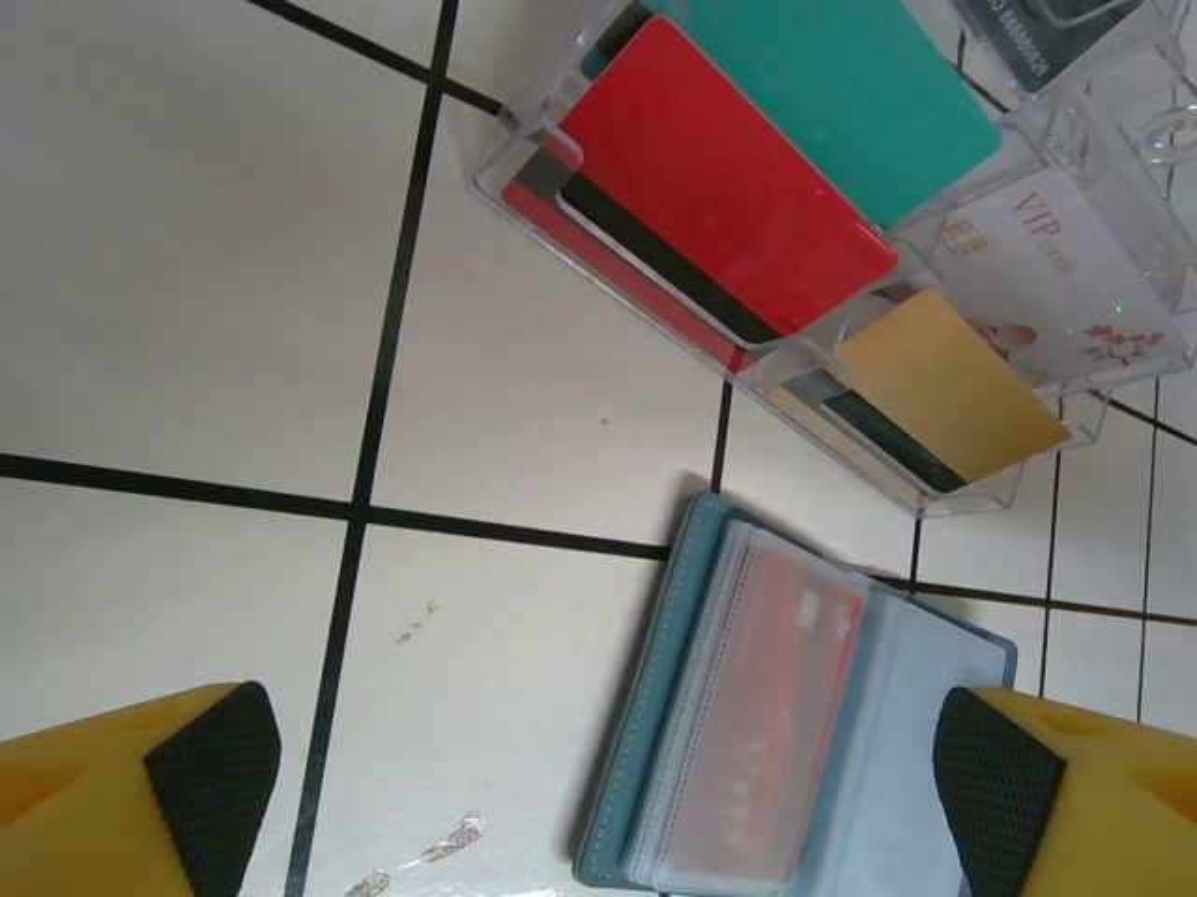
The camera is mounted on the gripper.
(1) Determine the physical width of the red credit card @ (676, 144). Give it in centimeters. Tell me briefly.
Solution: The red credit card @ (676, 144) has a width of 3.4 centimeters.
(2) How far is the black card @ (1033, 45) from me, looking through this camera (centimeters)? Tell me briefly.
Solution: The black card @ (1033, 45) is at a depth of 17.0 centimeters.
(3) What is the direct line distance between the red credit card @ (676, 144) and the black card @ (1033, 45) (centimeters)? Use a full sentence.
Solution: Measured point to point, the red credit card @ (676, 144) and the black card @ (1033, 45) are 8.9 centimeters apart.
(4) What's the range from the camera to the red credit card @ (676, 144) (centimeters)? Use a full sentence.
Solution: From the lens, the red credit card @ (676, 144) is about 16.0 centimeters away.
